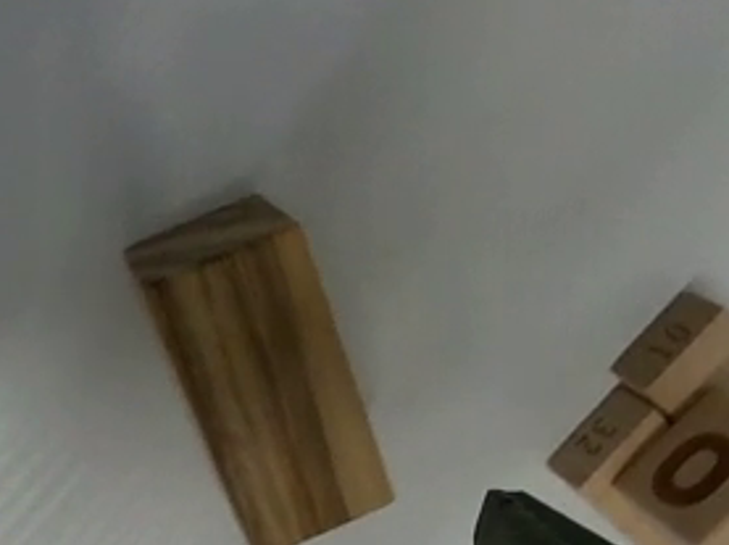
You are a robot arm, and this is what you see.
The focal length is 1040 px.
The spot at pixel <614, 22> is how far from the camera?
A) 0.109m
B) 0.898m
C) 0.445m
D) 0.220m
D
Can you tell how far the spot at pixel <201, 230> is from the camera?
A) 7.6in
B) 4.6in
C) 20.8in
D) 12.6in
A
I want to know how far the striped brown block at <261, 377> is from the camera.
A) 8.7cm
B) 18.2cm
B
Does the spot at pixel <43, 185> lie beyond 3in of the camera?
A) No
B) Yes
B
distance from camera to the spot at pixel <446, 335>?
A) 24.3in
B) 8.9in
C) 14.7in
B
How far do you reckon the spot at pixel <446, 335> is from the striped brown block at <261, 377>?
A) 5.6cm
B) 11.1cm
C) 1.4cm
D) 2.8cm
A
